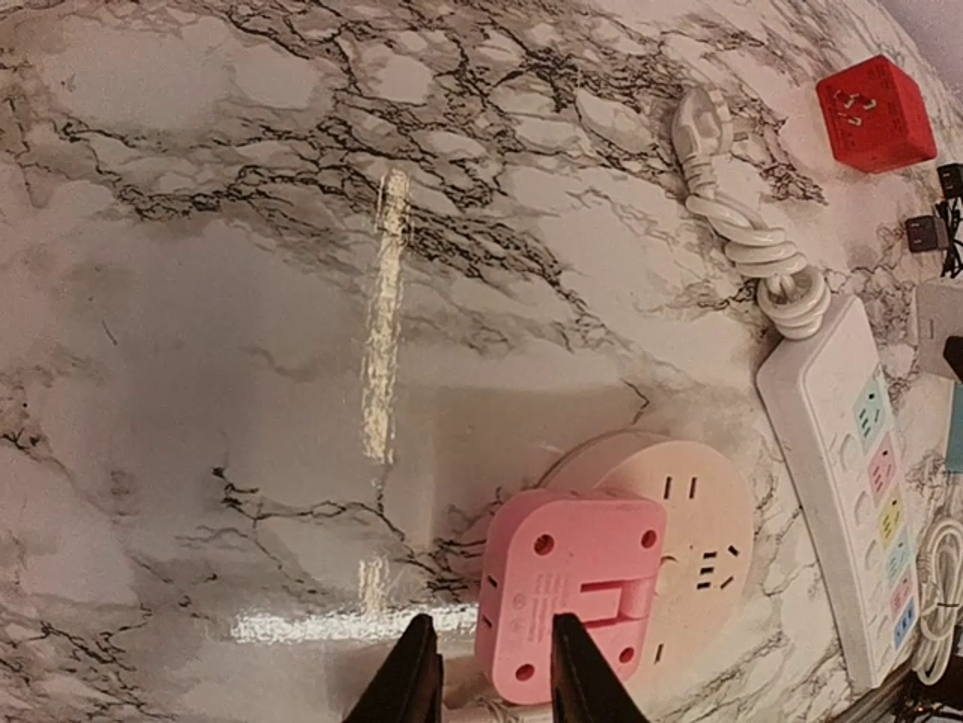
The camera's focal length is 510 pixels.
- In gripper-forward terms, how far away is the red cube socket from the tips?
- Approximately 20.9 cm.
- Tell me whether the pink socket block at (x=563, y=550) is left or right of the end effector.
- Right.
- Give the lateral move that would center the gripper on the red cube socket.
- Right: 23.5 cm.
- Distance from the jaw tips to the pink socket block at (x=563, y=550) along the approach axis?
- Approximately 3.7 cm.
